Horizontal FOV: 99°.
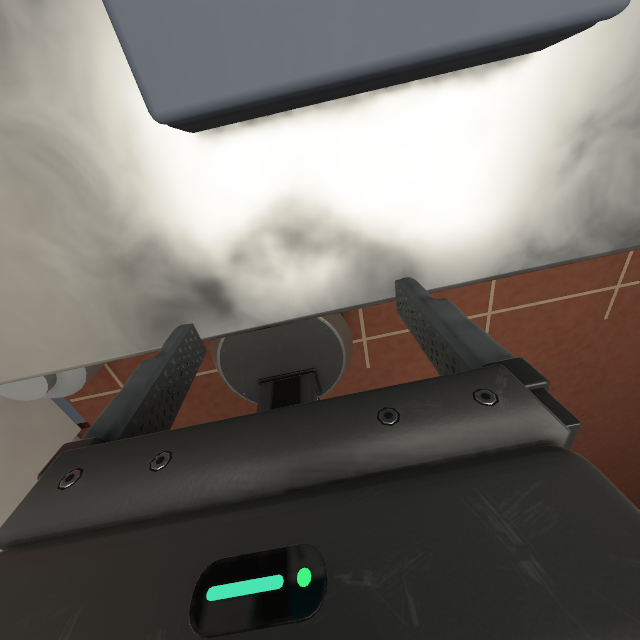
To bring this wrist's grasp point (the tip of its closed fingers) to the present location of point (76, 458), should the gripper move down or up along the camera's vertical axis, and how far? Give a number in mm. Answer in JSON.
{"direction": "down", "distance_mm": 35}

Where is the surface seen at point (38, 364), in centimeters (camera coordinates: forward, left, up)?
(24.3, 25.1, -4.0)

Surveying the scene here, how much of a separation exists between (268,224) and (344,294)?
83 mm

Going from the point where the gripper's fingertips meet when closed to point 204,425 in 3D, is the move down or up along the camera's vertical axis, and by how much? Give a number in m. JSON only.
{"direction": "down", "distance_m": 0.027}

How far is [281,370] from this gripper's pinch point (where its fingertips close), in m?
0.918

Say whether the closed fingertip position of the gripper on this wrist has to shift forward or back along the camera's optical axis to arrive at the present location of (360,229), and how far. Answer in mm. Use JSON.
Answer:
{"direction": "forward", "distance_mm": 55}

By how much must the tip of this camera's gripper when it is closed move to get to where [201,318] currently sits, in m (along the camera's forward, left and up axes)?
(0.081, 0.088, 0.000)

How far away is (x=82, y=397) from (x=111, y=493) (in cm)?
174.9

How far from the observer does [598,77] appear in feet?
0.563

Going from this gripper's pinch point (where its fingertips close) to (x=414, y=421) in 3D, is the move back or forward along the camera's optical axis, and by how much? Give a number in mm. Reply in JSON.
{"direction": "back", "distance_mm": 96}

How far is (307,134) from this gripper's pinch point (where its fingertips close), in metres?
0.119

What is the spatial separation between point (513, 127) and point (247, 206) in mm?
187

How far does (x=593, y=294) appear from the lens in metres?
1.284

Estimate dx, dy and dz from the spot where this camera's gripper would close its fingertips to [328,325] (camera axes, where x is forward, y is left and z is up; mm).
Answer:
(805, -43, -21)

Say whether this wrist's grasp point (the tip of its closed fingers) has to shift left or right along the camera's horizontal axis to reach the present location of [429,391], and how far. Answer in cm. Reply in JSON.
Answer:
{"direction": "right", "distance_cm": 3.8}

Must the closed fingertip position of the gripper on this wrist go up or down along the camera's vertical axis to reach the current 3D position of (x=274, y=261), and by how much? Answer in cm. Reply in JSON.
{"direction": "up", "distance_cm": 4.4}

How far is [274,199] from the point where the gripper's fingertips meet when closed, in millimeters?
94

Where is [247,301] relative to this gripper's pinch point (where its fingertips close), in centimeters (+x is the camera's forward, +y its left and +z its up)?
(7.7, 4.8, 1.4)

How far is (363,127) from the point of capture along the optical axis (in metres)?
0.175

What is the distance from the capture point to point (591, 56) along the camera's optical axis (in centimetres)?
16.6
